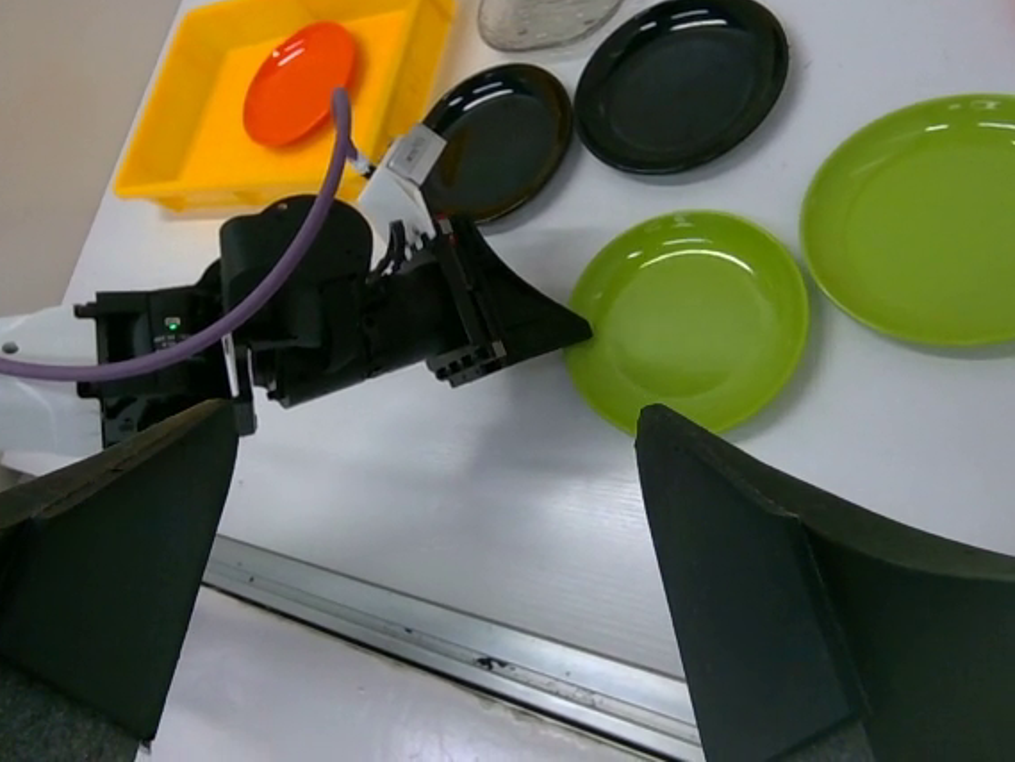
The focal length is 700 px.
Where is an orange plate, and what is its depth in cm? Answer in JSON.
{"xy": [311, 65], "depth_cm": 73.7}
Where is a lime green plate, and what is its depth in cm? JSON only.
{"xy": [696, 302], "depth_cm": 44.6}
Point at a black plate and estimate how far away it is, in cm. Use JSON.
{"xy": [680, 84], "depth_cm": 50.6}
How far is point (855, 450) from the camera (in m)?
0.37
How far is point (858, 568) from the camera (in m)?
0.07
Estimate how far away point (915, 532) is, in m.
0.08
